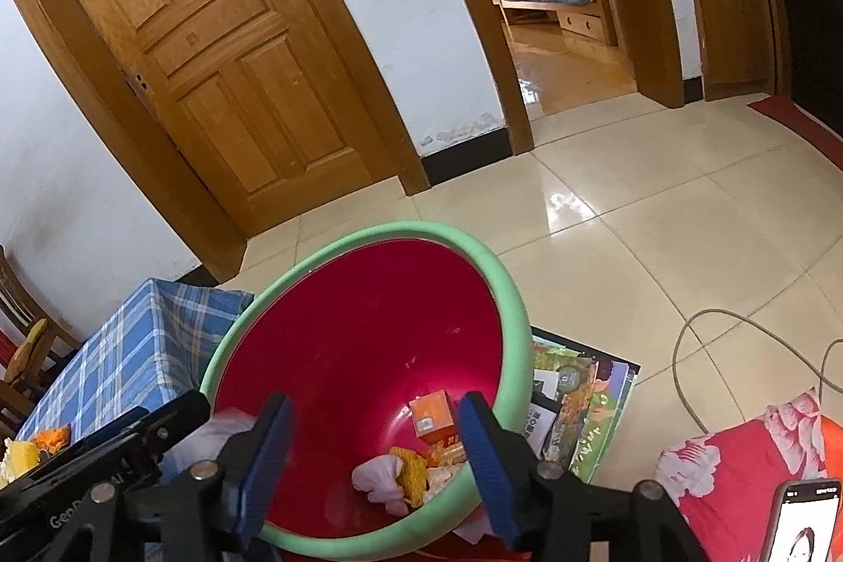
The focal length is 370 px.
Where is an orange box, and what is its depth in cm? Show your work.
Pixel: (431, 410)
Edge pixels: (427, 394), (438, 441)
Size in the image = sqrt((438 - 427)**2 + (441 - 394)**2) = 48 px
True size ~ 5.4 cm
Depth = focal length * true size / size in the image = 370 * 5.4 / 48 = 41.6 cm
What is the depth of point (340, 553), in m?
0.157
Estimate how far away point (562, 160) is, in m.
1.114
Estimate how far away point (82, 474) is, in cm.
8.2
